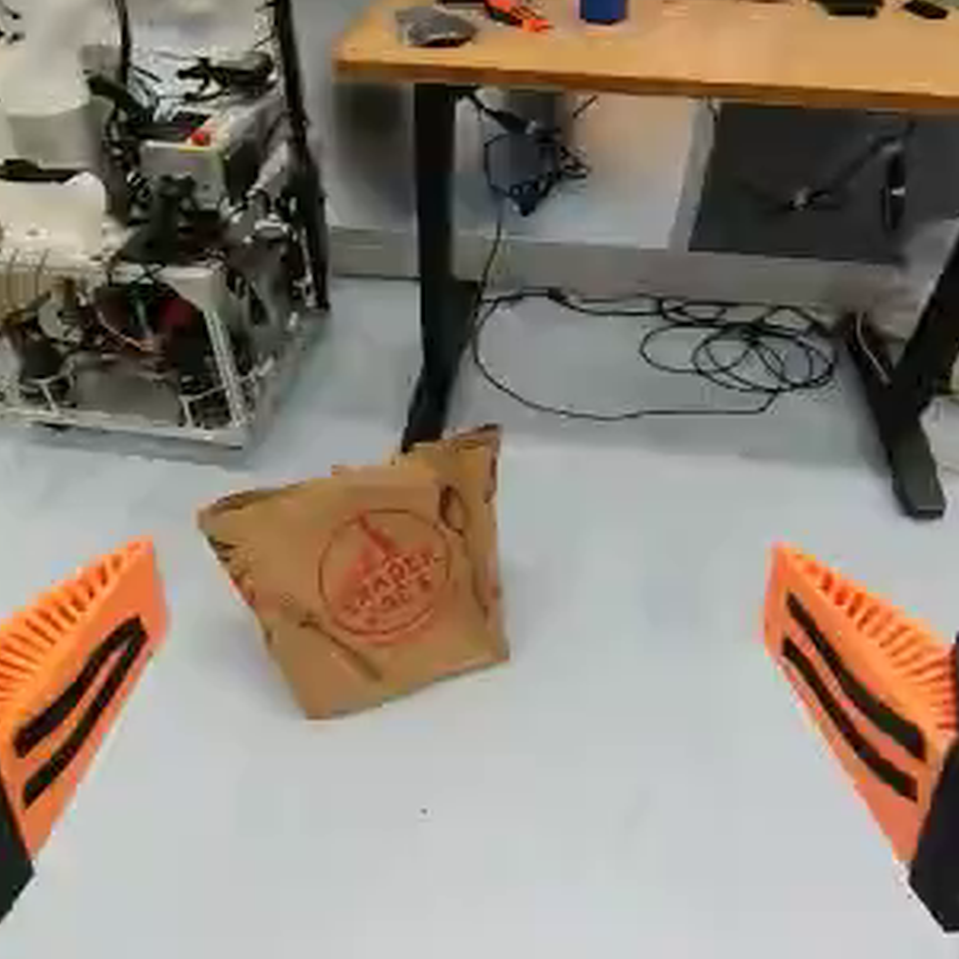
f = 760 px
[request] I'm wondering whether the bag is less wide than 76 cm. Write 1 for yes and 0 for no.
[reply] 1
[request] Estimate depth: the table. [cm] Reply in plain English.
[reply] Its depth is about 87.1 cm.
